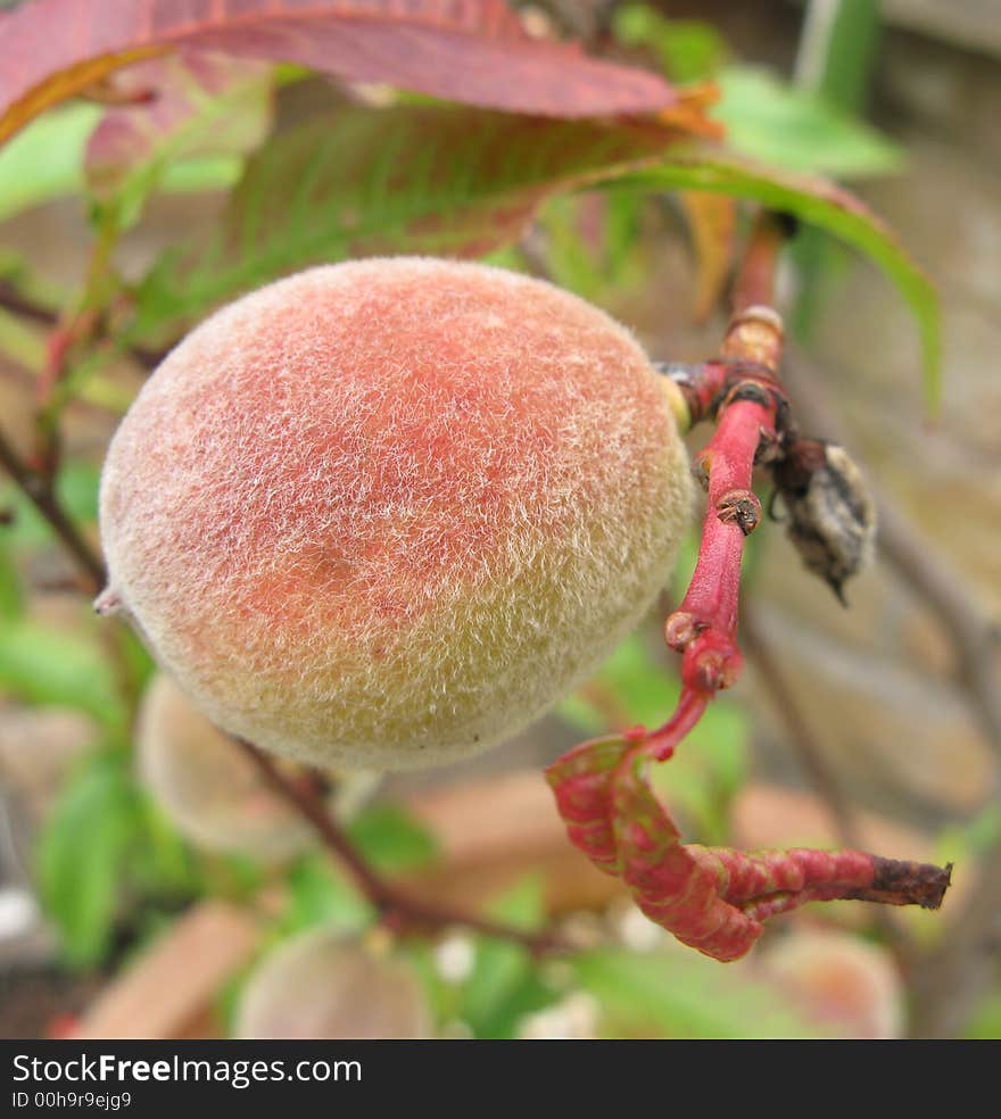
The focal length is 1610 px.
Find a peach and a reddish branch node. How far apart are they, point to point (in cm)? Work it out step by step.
Peach: at (393, 508), depth ≈ 11.6 cm
Reddish branch node: at (711, 663), depth ≈ 10.0 cm
Offset in the image plane ≈ 2.3 cm
Depth offset = 11.6 − 10.0 = 1.6 cm
Straight-line distance = √(offset in the image plane² + depth offset²) = √(2.3² + 1.6²) = 2.8 cm
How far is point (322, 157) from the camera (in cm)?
15.9
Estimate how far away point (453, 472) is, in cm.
11.6
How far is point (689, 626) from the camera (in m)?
0.10
